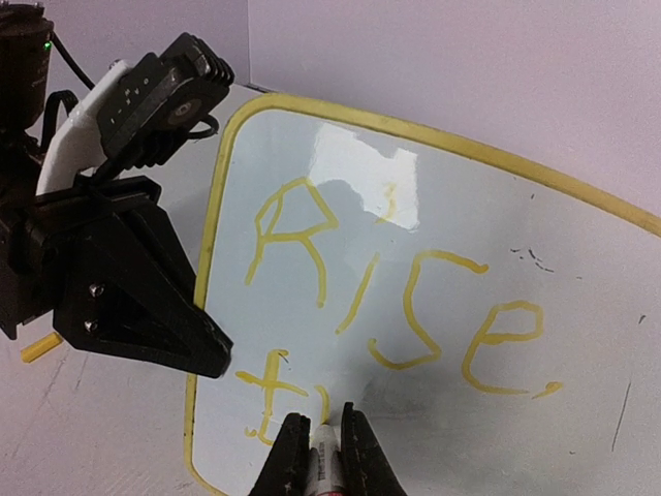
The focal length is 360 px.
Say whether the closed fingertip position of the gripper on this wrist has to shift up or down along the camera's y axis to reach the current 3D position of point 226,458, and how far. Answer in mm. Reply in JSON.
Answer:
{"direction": "down", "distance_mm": 60}

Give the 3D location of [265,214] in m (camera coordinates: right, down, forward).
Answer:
(-0.020, -0.012, 0.125)

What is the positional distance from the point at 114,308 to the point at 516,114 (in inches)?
18.97

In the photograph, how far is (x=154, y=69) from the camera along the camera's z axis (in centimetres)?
10.3

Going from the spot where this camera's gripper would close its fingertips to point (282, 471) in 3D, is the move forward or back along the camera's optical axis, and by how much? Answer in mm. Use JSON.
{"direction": "back", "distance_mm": 30}

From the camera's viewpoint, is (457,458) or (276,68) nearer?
(457,458)

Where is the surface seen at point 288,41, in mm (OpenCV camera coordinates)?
(-63, -383, 580)

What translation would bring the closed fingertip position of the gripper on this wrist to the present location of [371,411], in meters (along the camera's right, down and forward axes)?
(0.017, 0.012, 0.034)

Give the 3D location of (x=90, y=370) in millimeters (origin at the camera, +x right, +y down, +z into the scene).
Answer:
(-191, 100, 238)

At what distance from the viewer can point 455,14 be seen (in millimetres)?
375

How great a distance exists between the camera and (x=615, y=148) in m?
0.325

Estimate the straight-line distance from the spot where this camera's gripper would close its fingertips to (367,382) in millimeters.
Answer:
35

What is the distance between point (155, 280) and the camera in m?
0.132

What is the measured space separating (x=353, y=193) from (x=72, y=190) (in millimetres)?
124

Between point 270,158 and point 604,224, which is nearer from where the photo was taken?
point 604,224

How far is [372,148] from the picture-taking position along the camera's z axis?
0.109 m

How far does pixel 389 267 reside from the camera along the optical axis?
0.114 metres

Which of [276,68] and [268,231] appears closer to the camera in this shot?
[268,231]

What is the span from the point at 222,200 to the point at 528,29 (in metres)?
0.427

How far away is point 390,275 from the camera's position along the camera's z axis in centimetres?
11.5

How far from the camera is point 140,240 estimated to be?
14.6cm

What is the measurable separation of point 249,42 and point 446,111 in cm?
43.8

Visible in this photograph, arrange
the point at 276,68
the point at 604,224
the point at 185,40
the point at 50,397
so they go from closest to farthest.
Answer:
1. the point at 604,224
2. the point at 185,40
3. the point at 50,397
4. the point at 276,68

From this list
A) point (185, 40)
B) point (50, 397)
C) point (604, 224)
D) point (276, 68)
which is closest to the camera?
point (604, 224)

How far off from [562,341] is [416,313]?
0.174ft

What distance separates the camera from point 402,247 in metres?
0.112

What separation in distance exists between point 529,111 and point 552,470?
42.4 cm
